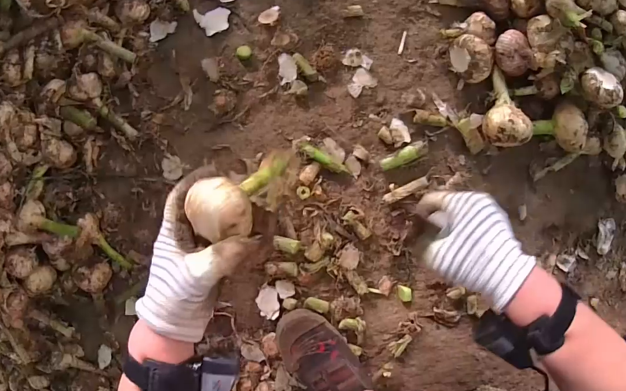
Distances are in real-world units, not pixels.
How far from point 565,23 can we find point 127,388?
56.6 cm

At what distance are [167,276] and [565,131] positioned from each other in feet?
1.55

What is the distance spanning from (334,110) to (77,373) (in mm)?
653

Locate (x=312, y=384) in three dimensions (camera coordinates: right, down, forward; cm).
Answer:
(-0.2, 25.4, 43.6)

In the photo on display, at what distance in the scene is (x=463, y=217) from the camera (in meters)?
0.27

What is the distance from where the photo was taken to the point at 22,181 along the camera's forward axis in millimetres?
385

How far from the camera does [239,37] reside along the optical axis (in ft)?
1.40

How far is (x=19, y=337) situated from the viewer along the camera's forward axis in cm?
40.1

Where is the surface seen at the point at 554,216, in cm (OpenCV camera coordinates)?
(36.2, 2.1, 45.0)

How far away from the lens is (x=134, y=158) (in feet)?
1.47

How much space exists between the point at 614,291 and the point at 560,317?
43.6 cm

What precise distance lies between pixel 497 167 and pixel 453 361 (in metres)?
0.30

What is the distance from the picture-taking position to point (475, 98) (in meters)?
0.42

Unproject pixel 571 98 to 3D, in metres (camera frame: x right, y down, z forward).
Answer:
(0.336, -0.139, 0.369)

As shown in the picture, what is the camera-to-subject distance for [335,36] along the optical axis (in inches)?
17.01

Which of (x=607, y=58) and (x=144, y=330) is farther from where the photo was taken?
(x=607, y=58)

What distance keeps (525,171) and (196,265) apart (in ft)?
1.42

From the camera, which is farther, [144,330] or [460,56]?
[460,56]

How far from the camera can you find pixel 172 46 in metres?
0.43

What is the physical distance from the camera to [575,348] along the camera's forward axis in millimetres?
217
